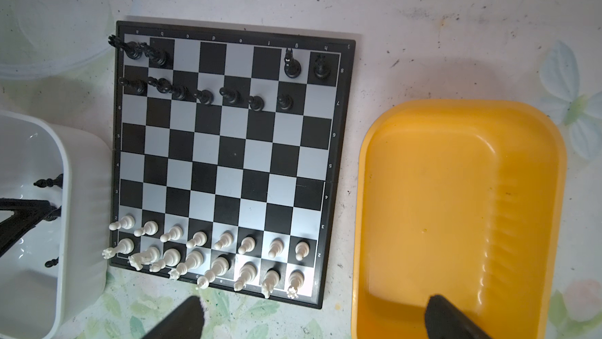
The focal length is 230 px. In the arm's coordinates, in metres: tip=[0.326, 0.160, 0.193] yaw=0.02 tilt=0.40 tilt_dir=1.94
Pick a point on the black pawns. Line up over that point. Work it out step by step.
Black pawns: pixel (229, 96)
Where the gripper would land: (333, 210)
Offset right in the image ≈ -0.111 m
Offset up in the image ≈ 0.116 m
Image right, in the arm's axes = (cos(yaw), sin(yaw)) = (cos(0.02), sin(0.02)) = (1.000, 0.020)
Image up, in the arm's axes = (-sin(yaw), cos(yaw)) = (-0.020, 1.000)
Move = offset right × image right + offset up × image up = -0.111 × (1.000, 0.020) + 0.116 × (-0.020, 1.000) = (-0.113, 0.114) m
New position = tip + move = (0.326, 0.160) + (-0.113, 0.114) = (0.213, 0.274) m
Distance to move = √((-0.113)² + 0.114²) = 0.161 m
Already lined up (within 0.02 m)? 0.161 ≥ 0.02, so no
